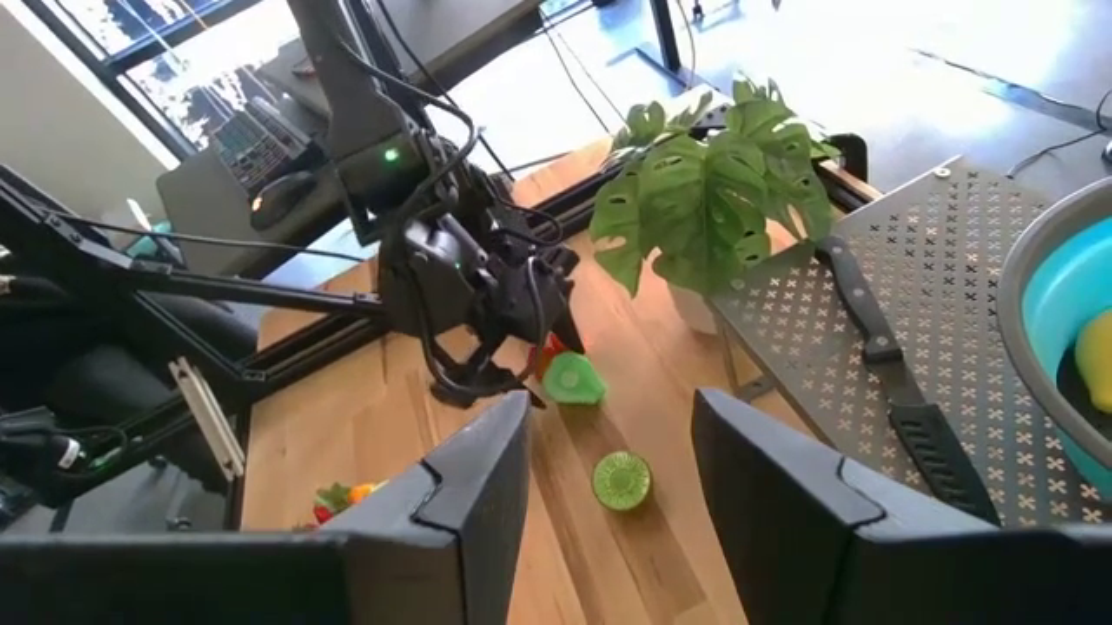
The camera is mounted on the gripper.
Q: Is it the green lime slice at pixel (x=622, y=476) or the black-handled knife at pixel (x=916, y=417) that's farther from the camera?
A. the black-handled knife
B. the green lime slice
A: B
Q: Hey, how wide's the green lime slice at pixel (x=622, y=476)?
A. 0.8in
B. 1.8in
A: B
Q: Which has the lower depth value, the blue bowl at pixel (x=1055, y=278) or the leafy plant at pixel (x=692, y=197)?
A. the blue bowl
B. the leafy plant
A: A
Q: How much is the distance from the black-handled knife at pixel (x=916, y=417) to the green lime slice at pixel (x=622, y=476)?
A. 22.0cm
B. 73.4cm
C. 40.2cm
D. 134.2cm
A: A
